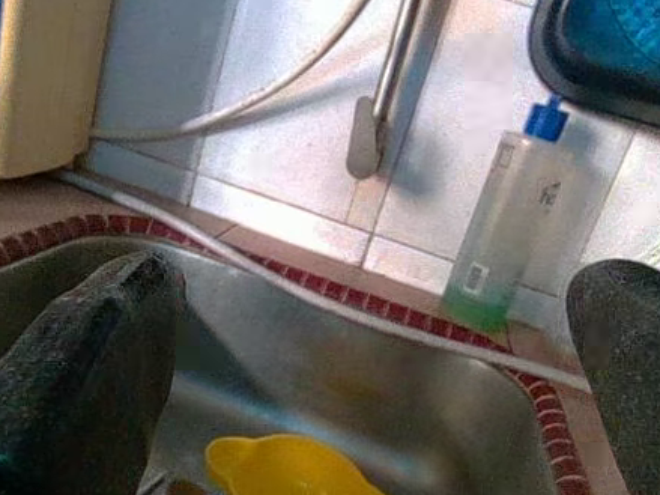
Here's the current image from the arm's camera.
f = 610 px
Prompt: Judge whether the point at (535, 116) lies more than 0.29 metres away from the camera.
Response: Yes

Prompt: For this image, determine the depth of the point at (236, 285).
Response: Roughly 54.4 centimetres

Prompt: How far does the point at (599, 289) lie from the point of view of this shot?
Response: Roughly 9.6 centimetres

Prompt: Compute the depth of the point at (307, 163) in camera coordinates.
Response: Roughly 59.9 centimetres

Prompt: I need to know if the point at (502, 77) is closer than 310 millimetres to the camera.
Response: No

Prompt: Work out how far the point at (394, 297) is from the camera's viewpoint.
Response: Roughly 56.9 centimetres

